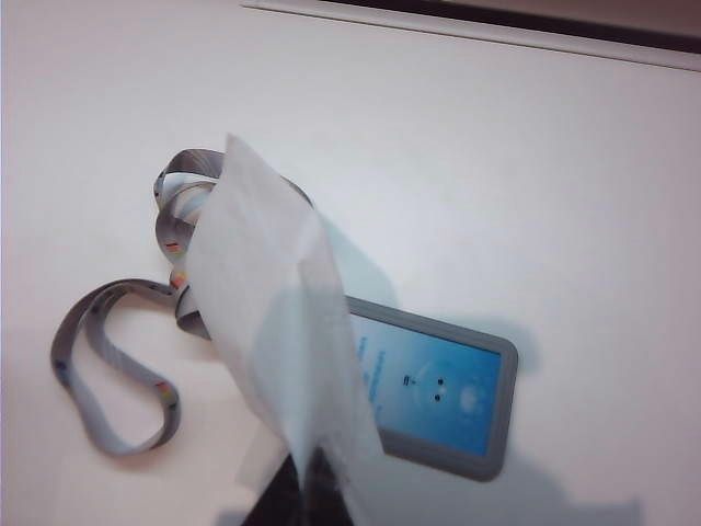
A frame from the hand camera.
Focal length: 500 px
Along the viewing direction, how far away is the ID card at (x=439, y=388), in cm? The depth is 24.9 cm.
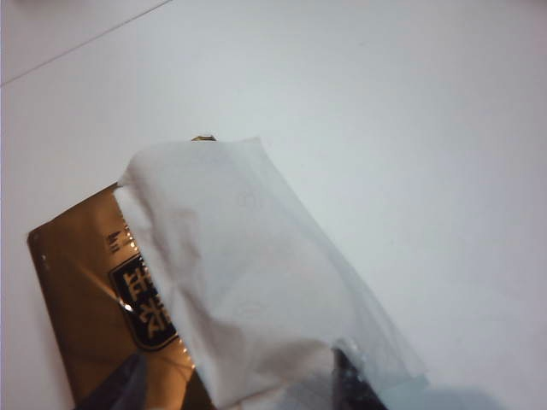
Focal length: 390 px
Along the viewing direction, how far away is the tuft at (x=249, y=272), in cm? The depth is 13.6 cm.
